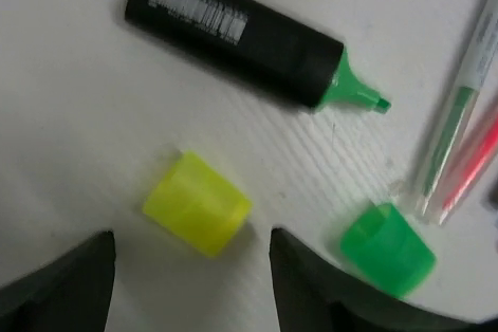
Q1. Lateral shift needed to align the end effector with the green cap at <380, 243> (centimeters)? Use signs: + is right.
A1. +7.1

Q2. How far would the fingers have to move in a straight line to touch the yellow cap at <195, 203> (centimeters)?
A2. 1.3

